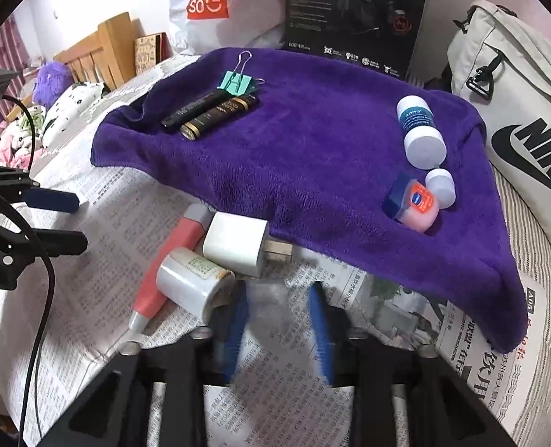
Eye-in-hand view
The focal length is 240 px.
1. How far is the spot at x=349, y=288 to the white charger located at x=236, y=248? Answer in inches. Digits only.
2.6
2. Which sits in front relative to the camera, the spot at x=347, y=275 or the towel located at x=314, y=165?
spot at x=347, y=275
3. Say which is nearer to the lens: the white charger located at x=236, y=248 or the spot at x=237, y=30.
white charger located at x=236, y=248
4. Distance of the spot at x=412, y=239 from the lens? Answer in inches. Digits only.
4.0
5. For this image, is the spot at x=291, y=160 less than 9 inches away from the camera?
Yep.
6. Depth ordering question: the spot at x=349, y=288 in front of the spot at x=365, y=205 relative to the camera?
Yep.
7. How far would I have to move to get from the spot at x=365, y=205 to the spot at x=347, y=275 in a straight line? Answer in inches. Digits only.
2.0
